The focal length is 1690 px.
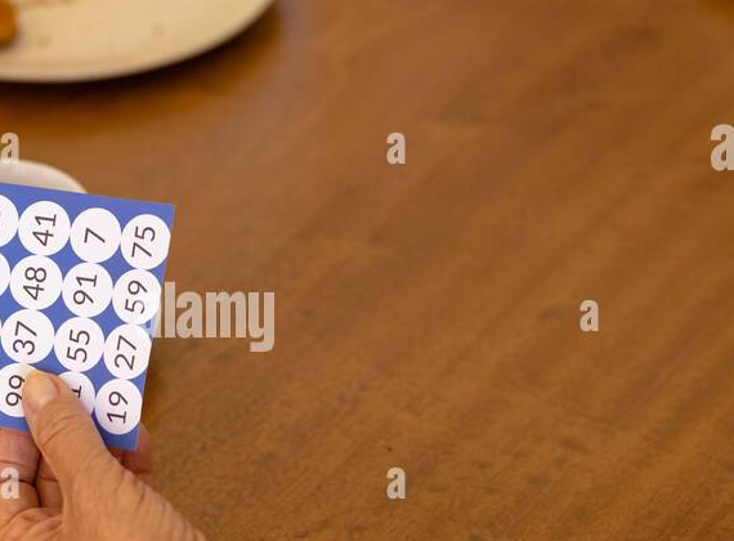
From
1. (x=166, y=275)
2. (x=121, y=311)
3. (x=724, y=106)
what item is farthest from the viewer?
(x=724, y=106)

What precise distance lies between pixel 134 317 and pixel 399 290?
0.25 m

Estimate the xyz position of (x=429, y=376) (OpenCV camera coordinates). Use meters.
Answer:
(0.04, 0.07, 1.04)

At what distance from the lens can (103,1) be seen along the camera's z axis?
139cm

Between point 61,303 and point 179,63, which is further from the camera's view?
point 179,63

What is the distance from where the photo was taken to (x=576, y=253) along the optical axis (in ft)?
3.79

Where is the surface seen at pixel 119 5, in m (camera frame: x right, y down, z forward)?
(-0.20, -0.22, 1.38)

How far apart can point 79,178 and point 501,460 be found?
0.39 meters

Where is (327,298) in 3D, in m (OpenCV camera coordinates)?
(-0.03, 0.02, 1.10)

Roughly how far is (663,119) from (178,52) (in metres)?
0.37

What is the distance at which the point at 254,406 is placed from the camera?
1.01 m

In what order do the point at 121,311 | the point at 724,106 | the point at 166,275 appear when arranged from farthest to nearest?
the point at 724,106 > the point at 166,275 > the point at 121,311

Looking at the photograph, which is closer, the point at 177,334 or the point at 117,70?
the point at 177,334

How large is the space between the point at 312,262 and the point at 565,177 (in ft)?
0.70

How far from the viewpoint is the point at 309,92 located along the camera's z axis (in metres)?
1.31

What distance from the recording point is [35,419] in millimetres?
881

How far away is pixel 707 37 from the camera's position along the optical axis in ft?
4.64

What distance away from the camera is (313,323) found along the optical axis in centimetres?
108

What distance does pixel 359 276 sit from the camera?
44.2 inches

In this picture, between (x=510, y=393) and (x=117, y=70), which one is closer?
(x=510, y=393)

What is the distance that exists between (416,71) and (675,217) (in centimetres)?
25

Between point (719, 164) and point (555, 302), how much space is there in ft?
0.72

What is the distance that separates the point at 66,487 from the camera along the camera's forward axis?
2.81 feet
